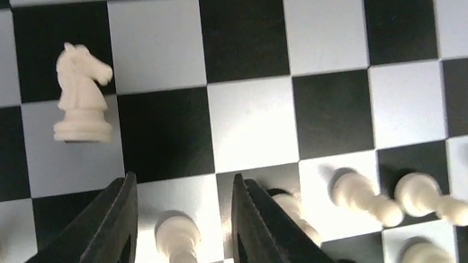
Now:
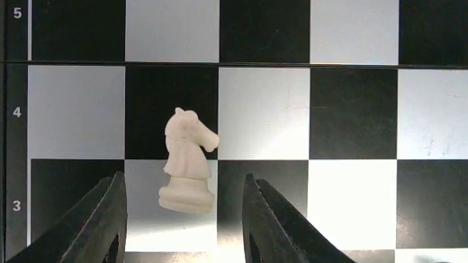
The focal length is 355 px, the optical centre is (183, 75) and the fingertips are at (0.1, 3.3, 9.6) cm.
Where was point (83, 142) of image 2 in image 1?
out of view
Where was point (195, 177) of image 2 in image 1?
[88, 107]
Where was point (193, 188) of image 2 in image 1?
[87, 118]
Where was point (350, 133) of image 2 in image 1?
[244, 55]
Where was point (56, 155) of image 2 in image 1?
out of view
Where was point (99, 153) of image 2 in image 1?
out of view
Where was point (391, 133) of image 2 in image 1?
[282, 52]
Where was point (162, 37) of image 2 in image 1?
out of view
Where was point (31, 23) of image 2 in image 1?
out of view
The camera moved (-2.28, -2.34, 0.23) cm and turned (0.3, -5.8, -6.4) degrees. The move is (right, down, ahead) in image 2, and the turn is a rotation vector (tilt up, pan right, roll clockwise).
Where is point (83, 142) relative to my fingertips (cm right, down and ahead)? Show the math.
Match in image 1: out of view, so can't triangulate
Depth ≈ 11.9 cm
Right of the camera = (x - centre x) * depth / focal length = (83 - 183) * 11.9 / 355 = -3.4 cm
Down from the camera = (y - centre y) * depth / focal length = (142 - 75) * 11.9 / 355 = 2.2 cm
Offset = (right, down, depth) - fingertips = (-3.4, 2.2, 11.9) - (0.1, 3.3, 9.6) = (-3.5, -1.1, 2.3) cm
Between the fingers? no
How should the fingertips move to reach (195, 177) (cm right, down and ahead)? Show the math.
Match in image 1: (88, 107)
Lens distortion: small
Without the rotation = (88, 107) rotated by (-0.3, 5.8, 6.4) degrees = (123, 100)
Disparity in y = 100 - 177 = -77 px
Pixels from centre = 100 - 75 = 25 px
Depth = (focal length * move down - pixels from centre * move ahead) / disparity = (355 * (-2.34) - 25 * 0.23) / (-77) = (-830.7 - 5.75) / (-77) = -836.45 / (-77) = 10.9 cm
Right of the camera = (x - centre x) * depth / focal length = (195 - 183) * 10.9 / 355 = 0.4 cm
Down from the camera = (y - centre y) * depth / focal length = (177 - 75) * 10.9 / 355 = 3.1 cm
Offset = (right, down, depth) - fingertips = (0.4, 3.1, 10.9) - (0.1, 3.3, 9.6) = (0.3, -0.2, 1.3) cm
Between the fingers? maybe
